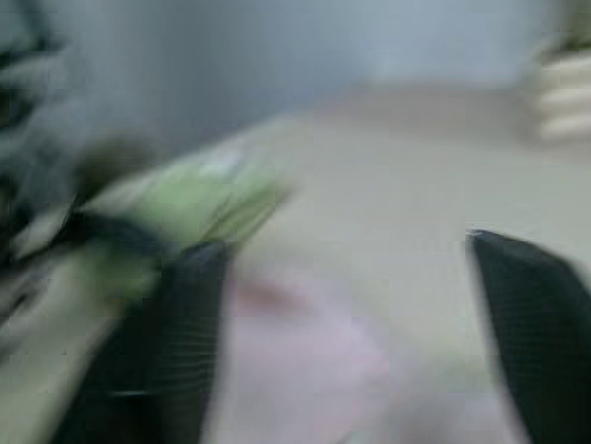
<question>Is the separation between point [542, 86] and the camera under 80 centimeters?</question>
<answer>Yes</answer>
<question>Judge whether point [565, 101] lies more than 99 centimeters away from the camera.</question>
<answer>No</answer>
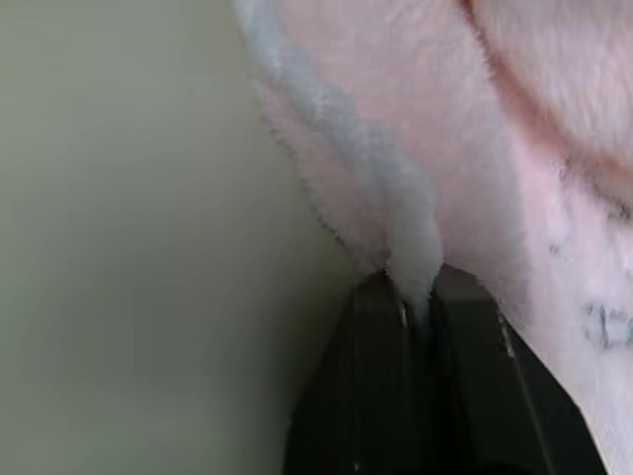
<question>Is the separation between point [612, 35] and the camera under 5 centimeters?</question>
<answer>No</answer>
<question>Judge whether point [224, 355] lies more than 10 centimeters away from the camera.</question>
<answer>No</answer>
